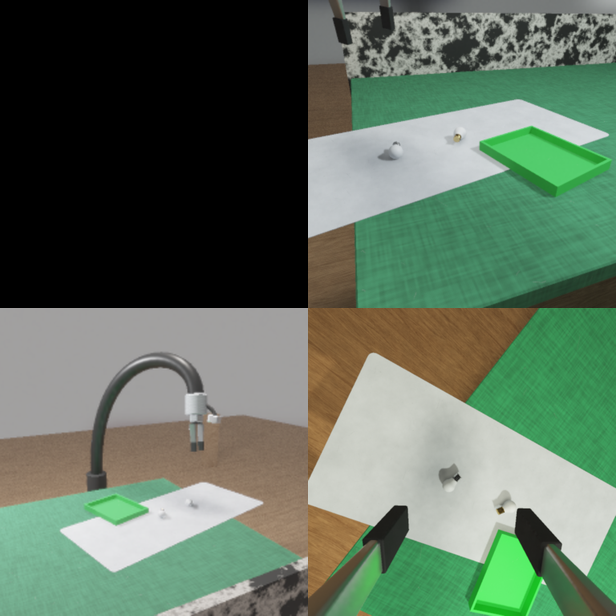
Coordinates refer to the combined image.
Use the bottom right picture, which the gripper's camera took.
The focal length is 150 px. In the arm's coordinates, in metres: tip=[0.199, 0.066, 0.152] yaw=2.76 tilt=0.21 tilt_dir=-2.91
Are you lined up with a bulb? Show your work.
Bulb: pixel (451, 483)
Going straight down, the gripper lands at: (444, 473)
Offset right in the picture: about 0.011 m
Offset up in the picture: about -0.016 m
Picture right, in the arm's axes = (cos(yaw), sin(yaw)) = (cos(2.76), sin(2.76)) = (-0.928, 0.372)
Picture up, in the arm's axes = (-sin(yaw), cos(yaw)) = (-0.372, -0.928)
Move = offset right * picture right + offset up * picture up = 0.011 * (-0.928, 0.372) + (-0.016) * (-0.372, -0.928) = (-0.004, 0.019) m
New position = tip + move = (0.199, 0.066) + (-0.004, 0.019) = (0.195, 0.085) m
Distance to move = sqrt((-0.004)^2 + 0.019^2) = 0.019 m
Lined up (within 0.02 m)? 0.019 < 0.02, so yes
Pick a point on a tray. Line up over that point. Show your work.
Tray: pixel (505, 580)
Going straight down, the gripper lands at: (444, 473)
Offset right in the picture: about 0.144 m
Offset up in the picture: about -0.252 m
Picture right, in the arm's axes = (cos(yaw), sin(yaw)) = (cos(2.76), sin(2.76)) = (-0.928, 0.372)
Picture up, in the arm's axes = (-sin(yaw), cos(yaw)) = (-0.372, -0.928)
Move = offset right * picture right + offset up * picture up = 0.144 * (-0.928, 0.372) + (-0.252) * (-0.372, -0.928) = (-0.040, 0.287) m
New position = tip + move = (0.199, 0.066) + (-0.040, 0.287) = (0.159, 0.353) m
Distance to move = sqrt((-0.040)^2 + 0.287^2) = 0.290 m
Lined up to begin with (within 0.02 m)? 0.290 >= 0.02, so no
